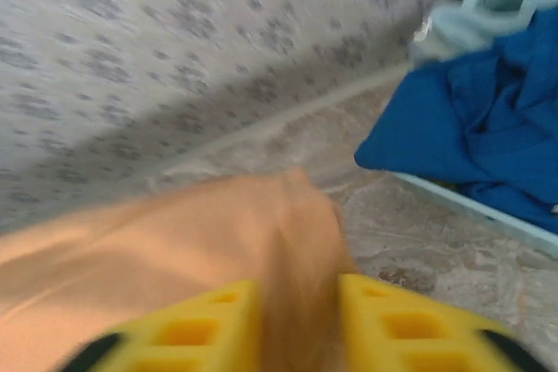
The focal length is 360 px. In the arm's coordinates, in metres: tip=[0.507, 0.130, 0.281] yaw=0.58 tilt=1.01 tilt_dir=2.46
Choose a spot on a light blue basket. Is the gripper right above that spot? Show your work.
Light blue basket: at (552, 241)
Going straight down, the gripper lands at: (437, 331)
Error right in the image: about 0.087 m
Error up in the image: about 0.043 m
Image right, in the arm's axes = (cos(yaw), sin(yaw)) = (cos(0.58), sin(0.58)) = (0.836, 0.548)
Image up, in the arm's axes = (-sin(yaw), cos(yaw)) = (-0.548, 0.836)
Move = error right * image right + error up * image up = 0.087 * (0.836, 0.548) + 0.043 * (-0.548, 0.836) = (0.049, 0.084) m
Target = tip + move = (0.507, 0.130) + (0.049, 0.084) = (0.556, 0.214) m
Distance to move = sqrt(0.049^2 + 0.084^2) = 0.097 m
Lined up (within 0.02 m)? 0.097 >= 0.02, so no
